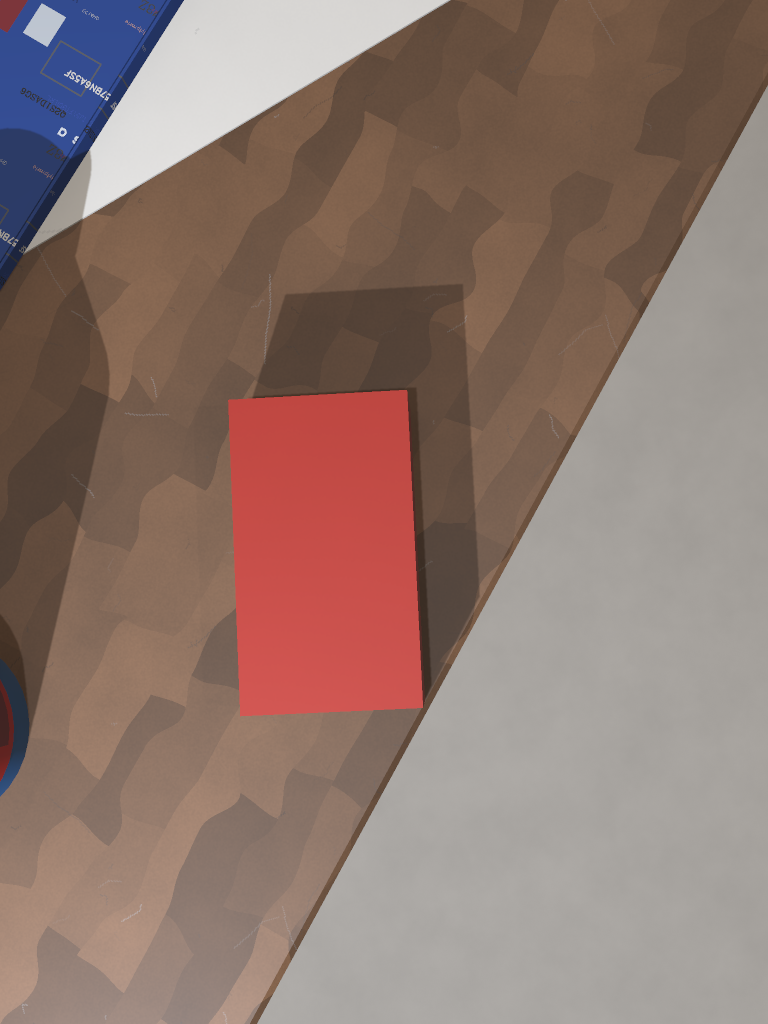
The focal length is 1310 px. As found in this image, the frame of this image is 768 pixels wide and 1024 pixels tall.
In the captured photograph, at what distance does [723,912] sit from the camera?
1289mm

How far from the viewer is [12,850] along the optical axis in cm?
40.8

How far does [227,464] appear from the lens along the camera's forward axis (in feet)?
1.36

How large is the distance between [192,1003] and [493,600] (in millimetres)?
941

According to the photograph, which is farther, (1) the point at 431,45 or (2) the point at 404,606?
(1) the point at 431,45

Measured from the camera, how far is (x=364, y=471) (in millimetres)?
379

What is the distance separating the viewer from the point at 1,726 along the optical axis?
1.265 ft

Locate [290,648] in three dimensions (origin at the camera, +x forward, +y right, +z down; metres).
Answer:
(0.376, -0.027, 0.039)

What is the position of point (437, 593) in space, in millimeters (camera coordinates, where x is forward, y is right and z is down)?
(409, 17, 25)

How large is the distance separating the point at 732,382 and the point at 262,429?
3.393 feet

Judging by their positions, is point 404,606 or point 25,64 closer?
point 404,606

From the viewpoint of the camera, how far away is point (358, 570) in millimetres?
377

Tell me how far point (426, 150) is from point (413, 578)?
143 mm

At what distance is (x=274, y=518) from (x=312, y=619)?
0.03 meters

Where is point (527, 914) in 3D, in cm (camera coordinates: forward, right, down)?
(129.7, 14.2, 39.9)

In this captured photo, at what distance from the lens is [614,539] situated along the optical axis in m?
1.32

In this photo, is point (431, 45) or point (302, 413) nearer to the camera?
point (302, 413)

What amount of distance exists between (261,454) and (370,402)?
35 mm

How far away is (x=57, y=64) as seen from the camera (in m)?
0.42

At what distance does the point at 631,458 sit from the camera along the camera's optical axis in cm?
133.1

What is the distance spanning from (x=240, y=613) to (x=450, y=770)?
3.182 ft
